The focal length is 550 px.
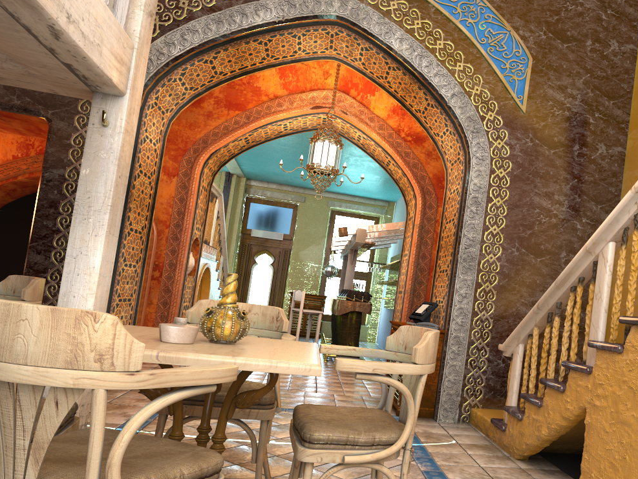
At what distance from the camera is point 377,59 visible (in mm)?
6909

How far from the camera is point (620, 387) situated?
10.3 ft

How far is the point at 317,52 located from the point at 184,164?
321 cm

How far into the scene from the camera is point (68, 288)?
13.5 ft

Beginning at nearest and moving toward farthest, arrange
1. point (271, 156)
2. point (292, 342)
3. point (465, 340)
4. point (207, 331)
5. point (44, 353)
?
1. point (44, 353)
2. point (207, 331)
3. point (292, 342)
4. point (465, 340)
5. point (271, 156)

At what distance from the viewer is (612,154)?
21.2 feet

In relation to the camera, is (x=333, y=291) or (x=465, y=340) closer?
(x=465, y=340)

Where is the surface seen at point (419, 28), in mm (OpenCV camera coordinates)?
(1136, -2464, 6550)

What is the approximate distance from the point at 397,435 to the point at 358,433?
0.20m

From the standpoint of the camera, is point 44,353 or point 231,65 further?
point 231,65

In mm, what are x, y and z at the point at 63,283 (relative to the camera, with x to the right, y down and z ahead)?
(-1635, 303, 4110)

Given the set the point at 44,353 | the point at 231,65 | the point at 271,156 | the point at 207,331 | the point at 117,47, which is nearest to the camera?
the point at 44,353

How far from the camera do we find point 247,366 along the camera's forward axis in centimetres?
228

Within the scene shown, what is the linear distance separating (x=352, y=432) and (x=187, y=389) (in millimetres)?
1007

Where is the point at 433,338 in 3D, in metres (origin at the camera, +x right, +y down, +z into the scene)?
(0.57, 0.49, 2.68)

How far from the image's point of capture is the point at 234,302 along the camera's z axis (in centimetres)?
279

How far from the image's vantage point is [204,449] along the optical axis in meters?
2.13

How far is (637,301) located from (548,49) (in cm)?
330

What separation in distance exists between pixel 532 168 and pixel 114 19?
15.0 feet

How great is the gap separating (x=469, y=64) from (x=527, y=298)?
2894 mm

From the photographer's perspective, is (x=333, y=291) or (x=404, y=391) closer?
(x=404, y=391)

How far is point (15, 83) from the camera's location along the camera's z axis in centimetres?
437

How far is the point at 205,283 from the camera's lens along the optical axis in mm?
11806
